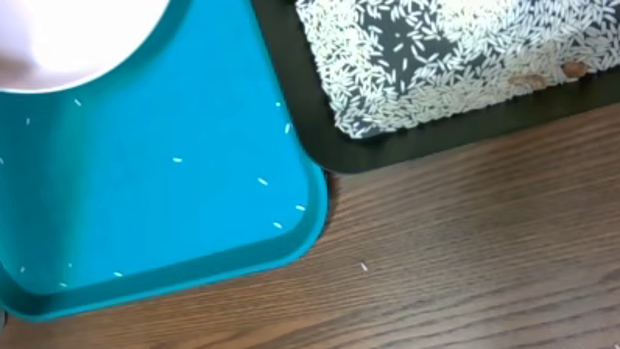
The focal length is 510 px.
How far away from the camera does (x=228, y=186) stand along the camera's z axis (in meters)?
0.317

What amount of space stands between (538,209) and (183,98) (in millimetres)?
213

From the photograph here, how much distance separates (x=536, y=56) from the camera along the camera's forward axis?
0.823ft

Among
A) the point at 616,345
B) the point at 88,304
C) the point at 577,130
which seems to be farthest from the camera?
the point at 88,304

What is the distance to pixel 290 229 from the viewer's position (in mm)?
312

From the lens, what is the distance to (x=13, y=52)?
292mm

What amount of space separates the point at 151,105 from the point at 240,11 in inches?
3.27

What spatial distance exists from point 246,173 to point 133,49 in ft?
0.318

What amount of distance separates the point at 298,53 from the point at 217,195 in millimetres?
104

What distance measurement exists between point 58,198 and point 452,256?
27.4 centimetres

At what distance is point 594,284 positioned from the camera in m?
0.275

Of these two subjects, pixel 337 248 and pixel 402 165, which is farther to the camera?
pixel 337 248

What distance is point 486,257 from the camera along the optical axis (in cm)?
28.7

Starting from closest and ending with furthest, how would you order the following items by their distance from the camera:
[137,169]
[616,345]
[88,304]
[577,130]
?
[577,130]
[616,345]
[137,169]
[88,304]

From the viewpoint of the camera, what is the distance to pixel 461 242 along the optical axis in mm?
289

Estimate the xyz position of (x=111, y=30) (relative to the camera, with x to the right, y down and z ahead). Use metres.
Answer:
(-0.115, -0.083, 0.291)

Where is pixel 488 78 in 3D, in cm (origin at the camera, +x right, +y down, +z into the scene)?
(9.0, -4.8, 26.0)

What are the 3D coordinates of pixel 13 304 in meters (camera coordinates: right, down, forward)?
(-0.234, 0.103, 0.386)

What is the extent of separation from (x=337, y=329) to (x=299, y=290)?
35 millimetres

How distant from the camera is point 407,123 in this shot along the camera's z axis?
0.909ft

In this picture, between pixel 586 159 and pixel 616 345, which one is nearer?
pixel 586 159

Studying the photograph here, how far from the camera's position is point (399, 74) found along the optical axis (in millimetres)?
271

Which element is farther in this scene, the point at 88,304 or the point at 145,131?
the point at 88,304
